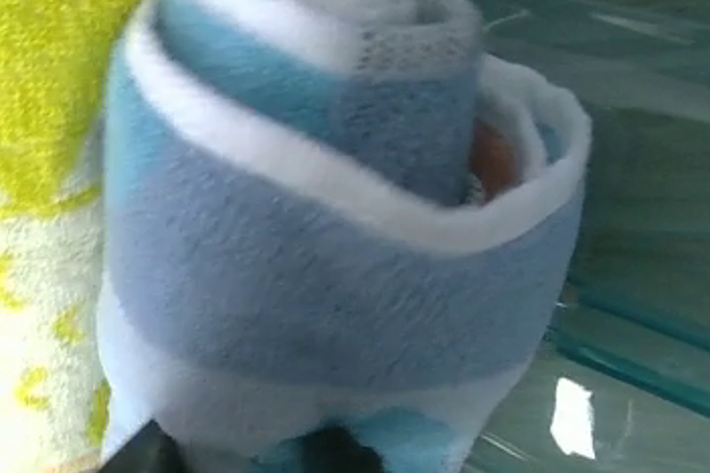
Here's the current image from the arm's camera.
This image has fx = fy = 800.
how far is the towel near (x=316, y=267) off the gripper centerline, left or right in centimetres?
right: 1.1
